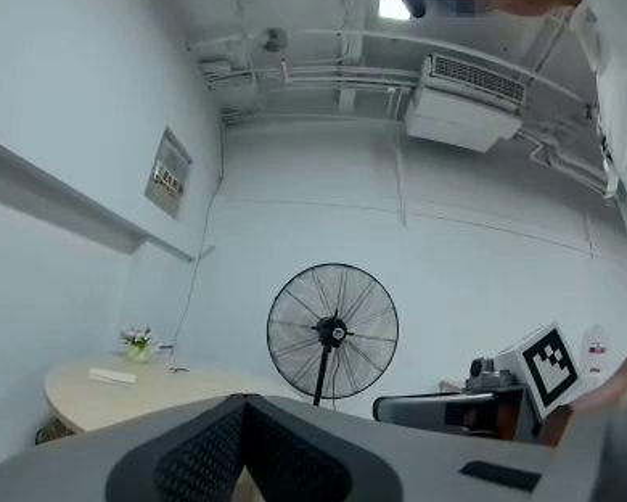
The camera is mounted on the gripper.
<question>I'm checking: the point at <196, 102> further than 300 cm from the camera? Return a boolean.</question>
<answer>false</answer>
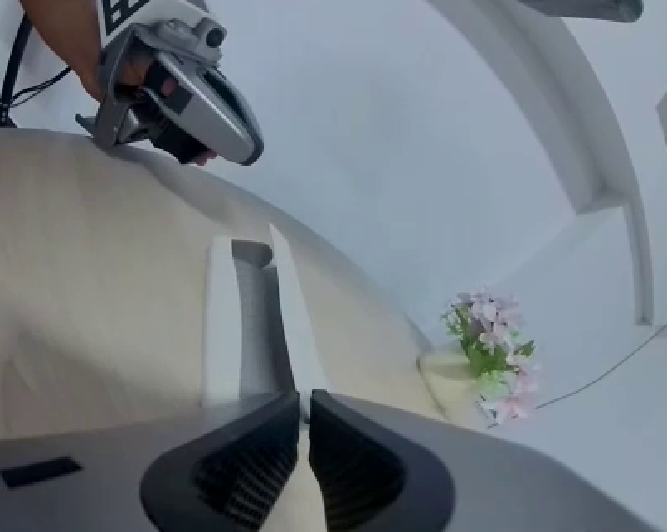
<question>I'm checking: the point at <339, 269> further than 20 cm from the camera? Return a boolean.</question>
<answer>true</answer>
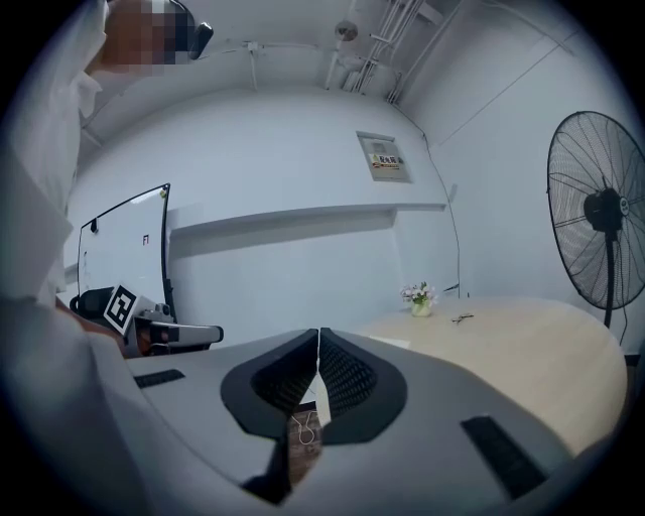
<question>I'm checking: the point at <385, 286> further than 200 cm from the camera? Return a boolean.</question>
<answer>false</answer>
